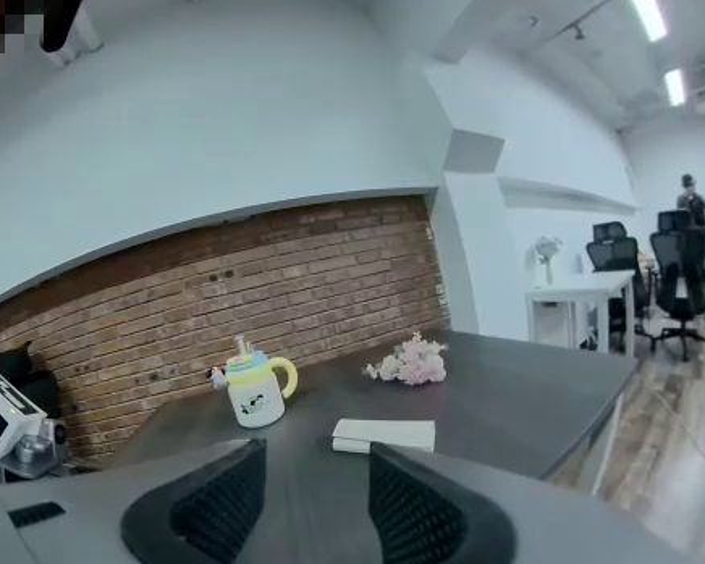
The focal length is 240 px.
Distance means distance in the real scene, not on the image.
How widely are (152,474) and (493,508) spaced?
0.348ft

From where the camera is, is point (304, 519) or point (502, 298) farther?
point (502, 298)

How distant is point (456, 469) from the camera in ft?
0.247

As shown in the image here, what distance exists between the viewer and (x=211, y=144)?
0.877 meters

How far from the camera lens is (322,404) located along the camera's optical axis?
0.531m

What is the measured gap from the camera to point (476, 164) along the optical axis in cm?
123.3

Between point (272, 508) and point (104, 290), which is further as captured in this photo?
point (104, 290)

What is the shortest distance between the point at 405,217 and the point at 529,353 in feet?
2.956

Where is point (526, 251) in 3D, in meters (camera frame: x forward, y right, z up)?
(1.658, 1.259, 0.257)

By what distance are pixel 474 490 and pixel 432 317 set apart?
4.220 ft

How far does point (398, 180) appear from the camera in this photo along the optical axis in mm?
1157

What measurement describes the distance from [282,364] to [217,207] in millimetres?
683

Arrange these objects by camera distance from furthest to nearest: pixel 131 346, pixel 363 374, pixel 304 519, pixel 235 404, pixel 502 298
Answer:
pixel 502 298
pixel 131 346
pixel 363 374
pixel 235 404
pixel 304 519

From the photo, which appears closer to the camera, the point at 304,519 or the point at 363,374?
the point at 304,519

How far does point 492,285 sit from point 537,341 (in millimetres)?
751

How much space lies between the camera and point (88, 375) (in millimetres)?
665

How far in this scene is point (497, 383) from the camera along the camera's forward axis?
0.468 meters

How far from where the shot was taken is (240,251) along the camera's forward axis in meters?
0.993

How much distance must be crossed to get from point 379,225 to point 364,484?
112.5 cm

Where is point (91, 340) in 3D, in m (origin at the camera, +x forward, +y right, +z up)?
(0.700, -1.156, -0.209)

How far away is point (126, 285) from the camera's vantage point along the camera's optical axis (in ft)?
2.616

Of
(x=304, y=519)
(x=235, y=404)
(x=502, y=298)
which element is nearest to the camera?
(x=304, y=519)

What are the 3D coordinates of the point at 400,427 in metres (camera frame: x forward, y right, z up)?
(0.341, 0.082, -0.223)
